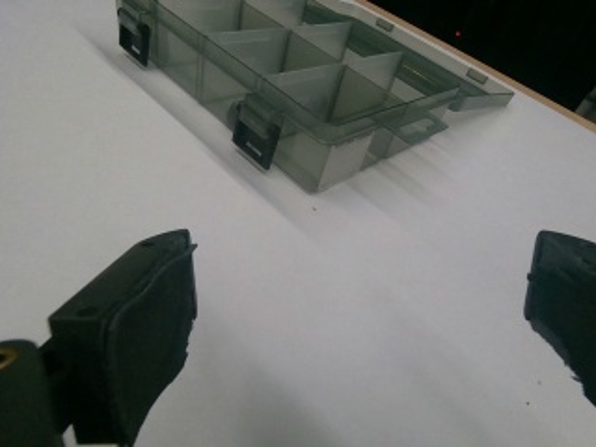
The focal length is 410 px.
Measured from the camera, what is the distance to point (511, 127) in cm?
33.4

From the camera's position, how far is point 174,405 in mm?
124

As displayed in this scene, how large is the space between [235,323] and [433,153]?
187mm

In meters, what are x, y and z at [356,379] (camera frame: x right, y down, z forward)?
(0.021, 0.055, 0.143)

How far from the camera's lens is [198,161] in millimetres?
209

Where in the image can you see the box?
[304, 84]

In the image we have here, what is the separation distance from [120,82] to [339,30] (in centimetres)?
15.2

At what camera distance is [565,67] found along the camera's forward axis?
1492mm

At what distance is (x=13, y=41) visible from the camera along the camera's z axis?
0.251 metres

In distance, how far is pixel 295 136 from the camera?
19.4 centimetres

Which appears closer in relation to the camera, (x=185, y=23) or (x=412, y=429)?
(x=412, y=429)

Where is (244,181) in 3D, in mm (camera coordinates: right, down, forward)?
(-26, -21, 206)

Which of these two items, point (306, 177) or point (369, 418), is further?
point (306, 177)

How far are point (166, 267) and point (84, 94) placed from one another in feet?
0.635

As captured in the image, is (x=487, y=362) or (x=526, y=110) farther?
(x=526, y=110)

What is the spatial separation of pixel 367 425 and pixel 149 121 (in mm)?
184

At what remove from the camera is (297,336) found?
150 millimetres

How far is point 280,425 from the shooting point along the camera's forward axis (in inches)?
4.98
